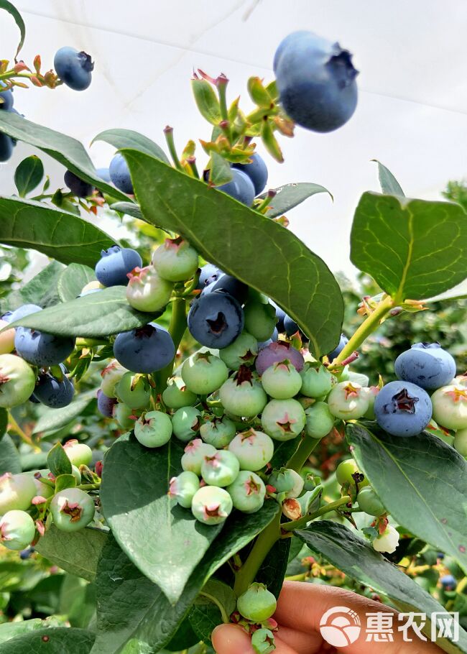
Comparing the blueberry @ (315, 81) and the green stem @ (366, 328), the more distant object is the green stem.
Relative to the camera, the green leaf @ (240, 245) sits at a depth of 18.1 cm.
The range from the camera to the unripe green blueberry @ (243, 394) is 19.2 cm.
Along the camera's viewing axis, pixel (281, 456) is 21.6 cm out.
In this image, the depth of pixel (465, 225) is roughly 18.0 cm.
